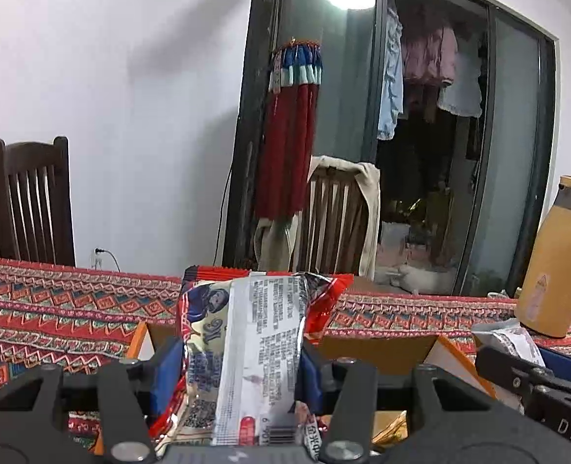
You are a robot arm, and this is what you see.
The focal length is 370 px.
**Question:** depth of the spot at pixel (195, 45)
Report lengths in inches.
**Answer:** Around 65.6 inches.

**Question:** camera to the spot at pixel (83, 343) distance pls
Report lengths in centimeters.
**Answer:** Around 37.2 centimeters.

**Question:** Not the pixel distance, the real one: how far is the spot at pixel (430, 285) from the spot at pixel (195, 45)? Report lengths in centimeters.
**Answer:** Around 252.5 centimeters.

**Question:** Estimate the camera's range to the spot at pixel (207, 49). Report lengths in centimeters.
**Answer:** Around 168.8 centimeters.

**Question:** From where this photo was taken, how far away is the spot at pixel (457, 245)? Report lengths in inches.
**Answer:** Around 119.0 inches.

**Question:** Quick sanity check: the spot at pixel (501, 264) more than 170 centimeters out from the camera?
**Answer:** Yes.

